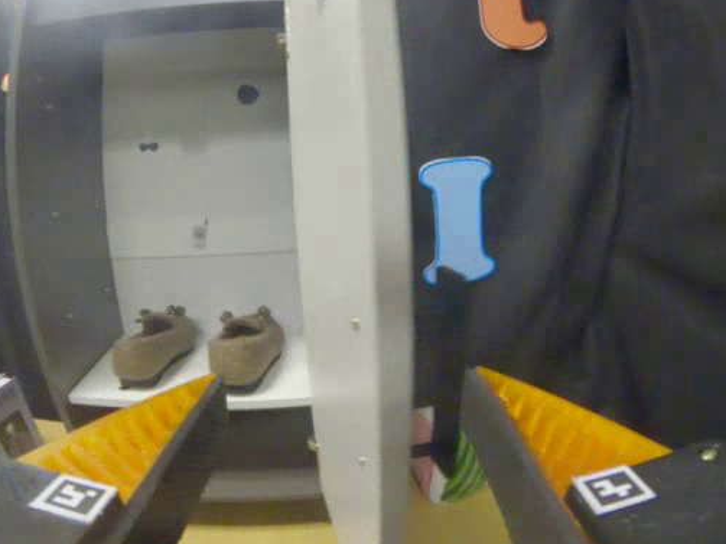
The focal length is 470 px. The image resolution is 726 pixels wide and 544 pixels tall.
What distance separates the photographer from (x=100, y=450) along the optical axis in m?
0.09

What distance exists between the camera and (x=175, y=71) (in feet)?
2.32

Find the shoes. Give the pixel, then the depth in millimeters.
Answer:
(248, 351), 596 millimeters

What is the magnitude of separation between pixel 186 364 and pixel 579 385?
981 millimetres

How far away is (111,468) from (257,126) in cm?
76.2

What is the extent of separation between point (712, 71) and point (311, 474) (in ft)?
3.63

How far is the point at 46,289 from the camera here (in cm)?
50.0

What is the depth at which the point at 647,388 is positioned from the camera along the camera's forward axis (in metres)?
0.96

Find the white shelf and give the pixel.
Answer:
(136, 390)

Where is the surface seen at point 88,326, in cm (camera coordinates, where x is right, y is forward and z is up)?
(-40.7, 62.7, -11.1)

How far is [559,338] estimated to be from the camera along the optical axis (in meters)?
1.09

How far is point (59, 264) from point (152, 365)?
197mm

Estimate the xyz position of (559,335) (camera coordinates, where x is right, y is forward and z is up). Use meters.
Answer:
(0.477, 1.088, -0.193)

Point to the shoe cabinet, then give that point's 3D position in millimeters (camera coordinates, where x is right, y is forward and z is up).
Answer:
(201,149), at (-279, 751, 234)

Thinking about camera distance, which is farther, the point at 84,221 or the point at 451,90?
the point at 451,90

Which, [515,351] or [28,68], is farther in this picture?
[515,351]

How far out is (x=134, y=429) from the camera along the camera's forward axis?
0.354 feet

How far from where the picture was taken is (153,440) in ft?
0.34

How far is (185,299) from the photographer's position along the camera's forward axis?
0.80 metres

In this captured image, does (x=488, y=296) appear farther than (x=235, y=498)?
Yes
